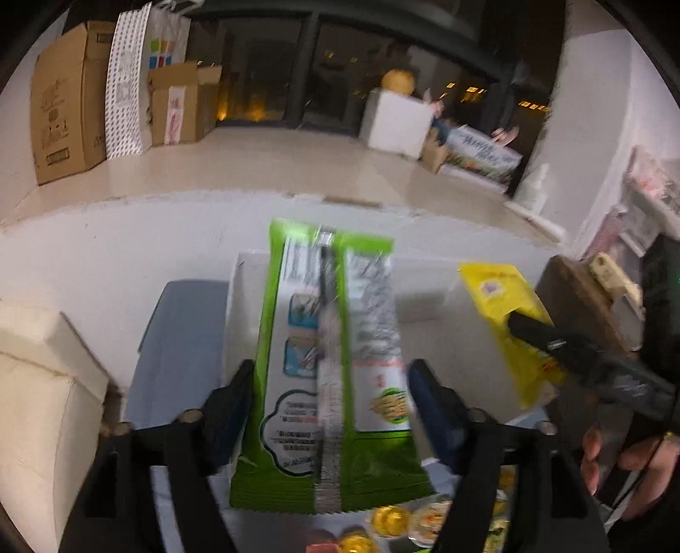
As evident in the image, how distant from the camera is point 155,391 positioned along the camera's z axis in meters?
0.225

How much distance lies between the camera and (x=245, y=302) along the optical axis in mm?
272

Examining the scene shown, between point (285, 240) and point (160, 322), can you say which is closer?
point (285, 240)

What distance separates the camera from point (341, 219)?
363 mm

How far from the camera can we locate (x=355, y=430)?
8.8 centimetres

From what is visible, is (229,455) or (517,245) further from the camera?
(517,245)

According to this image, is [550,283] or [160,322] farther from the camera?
[550,283]

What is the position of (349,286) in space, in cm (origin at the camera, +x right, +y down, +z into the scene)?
(0.7, -0.4, 12.7)

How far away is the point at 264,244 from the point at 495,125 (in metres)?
0.982

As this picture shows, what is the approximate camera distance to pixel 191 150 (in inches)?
17.19

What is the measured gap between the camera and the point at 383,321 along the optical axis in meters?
0.123

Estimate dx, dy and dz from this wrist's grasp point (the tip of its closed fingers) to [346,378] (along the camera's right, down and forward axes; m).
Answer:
(0.005, -0.002, -0.031)

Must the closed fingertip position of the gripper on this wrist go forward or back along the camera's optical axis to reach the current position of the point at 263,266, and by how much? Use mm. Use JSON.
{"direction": "forward", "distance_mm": 123}

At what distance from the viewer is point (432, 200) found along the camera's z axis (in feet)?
1.410

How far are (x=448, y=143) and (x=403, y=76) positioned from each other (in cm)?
23.7

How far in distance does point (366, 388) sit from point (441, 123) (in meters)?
0.745

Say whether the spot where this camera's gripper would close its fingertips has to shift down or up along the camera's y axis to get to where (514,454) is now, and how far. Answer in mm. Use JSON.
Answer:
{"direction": "down", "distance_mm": 16}

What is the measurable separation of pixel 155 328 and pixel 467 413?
1.154 ft

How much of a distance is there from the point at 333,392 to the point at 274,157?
47.5 cm

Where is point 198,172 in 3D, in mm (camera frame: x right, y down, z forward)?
(-221, -197, 348)

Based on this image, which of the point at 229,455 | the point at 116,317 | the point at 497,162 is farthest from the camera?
the point at 497,162

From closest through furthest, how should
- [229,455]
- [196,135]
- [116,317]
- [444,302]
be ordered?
[229,455] → [444,302] → [116,317] → [196,135]

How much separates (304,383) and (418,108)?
2.434ft

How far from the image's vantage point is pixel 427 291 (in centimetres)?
32.8

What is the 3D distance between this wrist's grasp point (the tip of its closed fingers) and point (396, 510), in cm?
18.3

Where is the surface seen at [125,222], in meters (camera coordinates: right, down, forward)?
(-0.315, -0.108, 0.288)

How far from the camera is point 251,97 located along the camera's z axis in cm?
61.7
